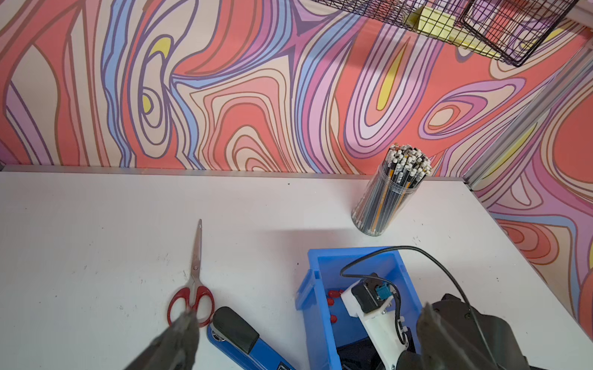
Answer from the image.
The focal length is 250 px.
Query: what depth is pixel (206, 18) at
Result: 39.4 centimetres
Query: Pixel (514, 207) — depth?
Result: 71.1 centimetres
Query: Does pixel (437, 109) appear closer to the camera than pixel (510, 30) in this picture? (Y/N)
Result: N
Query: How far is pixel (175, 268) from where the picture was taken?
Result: 41.6 centimetres
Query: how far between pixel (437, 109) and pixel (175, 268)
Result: 66.3 centimetres
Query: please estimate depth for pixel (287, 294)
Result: 43.1 centimetres
